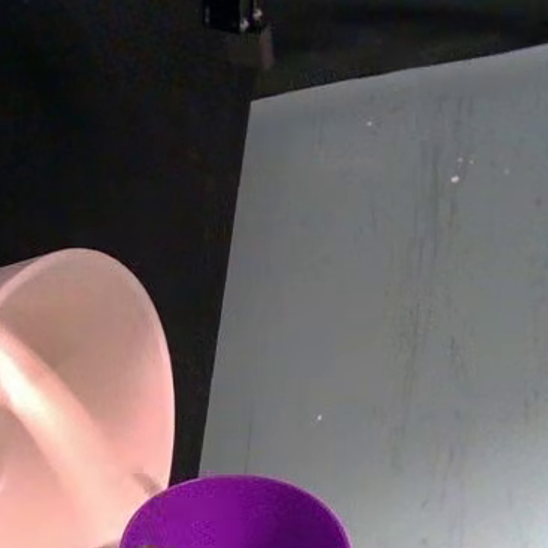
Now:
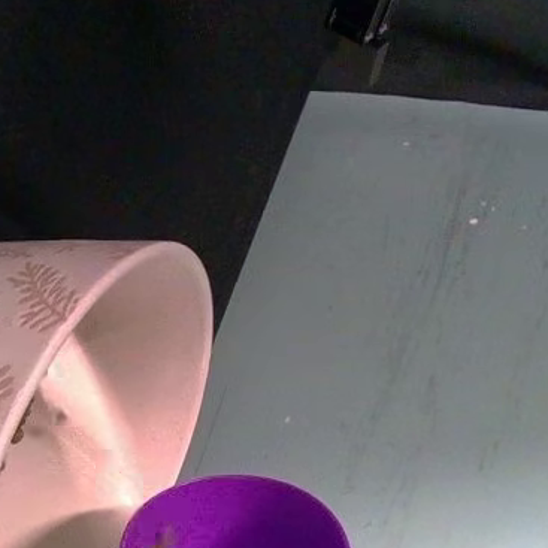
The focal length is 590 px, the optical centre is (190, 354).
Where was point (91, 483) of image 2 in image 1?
[92, 504]
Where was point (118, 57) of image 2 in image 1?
[28, 106]
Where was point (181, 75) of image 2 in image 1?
[100, 109]
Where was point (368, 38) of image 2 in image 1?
[243, 26]
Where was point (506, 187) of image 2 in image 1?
[479, 138]
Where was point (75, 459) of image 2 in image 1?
[67, 481]
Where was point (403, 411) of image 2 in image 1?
[433, 381]
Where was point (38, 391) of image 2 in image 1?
[20, 426]
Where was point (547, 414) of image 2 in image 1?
out of view
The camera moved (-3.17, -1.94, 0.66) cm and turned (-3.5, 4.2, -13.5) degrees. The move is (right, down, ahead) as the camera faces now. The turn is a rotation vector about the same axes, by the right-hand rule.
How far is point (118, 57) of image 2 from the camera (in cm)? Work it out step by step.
In image 1: (28, 106)
Lens distortion: small
With the camera's turn undone = (28, 106) rotated by (3.5, -4.2, 13.5) degrees = (46, 19)
Shift in x = 46 - 118 = -72 px
Pixels from centre = 46 - 190 = -144 px
Depth = (focal length · move right - pixels from centre · move ahead) / shift = (590 · (-3.17) - (-144) · 0.66) / (-72) = (-1870.3 - (-95.04)) / (-72) = -1775.26 / (-72) = 24.7 cm
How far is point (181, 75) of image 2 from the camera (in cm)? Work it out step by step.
In image 1: (100, 109)
Lens distortion: small
With the camera's turn undone = (100, 109) rotated by (3.5, -4.2, 13.5) degrees = (119, 43)
Shift in x = 119 - 181 = -62 px
Pixels from centre = 119 - 190 = -71 px
Depth = (focal length · move right - pixels from centre · move ahead) / shift = (590 · (-3.17) - (-71) · 0.66) / (-62) = (-1870.3 - (-46.86)) / (-62) = -1823.44 / (-62) = 29.4 cm
